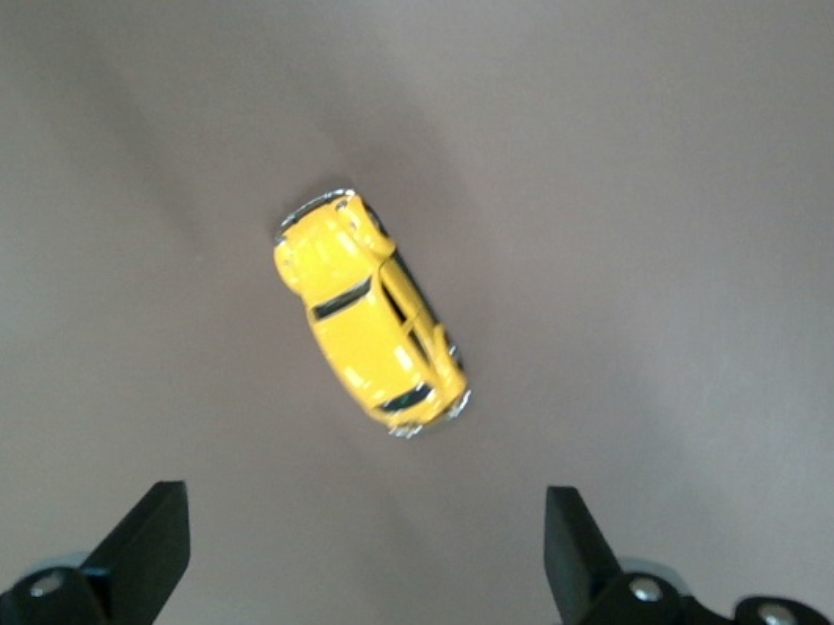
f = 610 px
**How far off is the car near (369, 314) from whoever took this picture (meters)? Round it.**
0.24 meters

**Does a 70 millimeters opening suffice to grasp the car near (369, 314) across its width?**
Yes

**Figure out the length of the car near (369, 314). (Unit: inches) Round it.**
4 inches

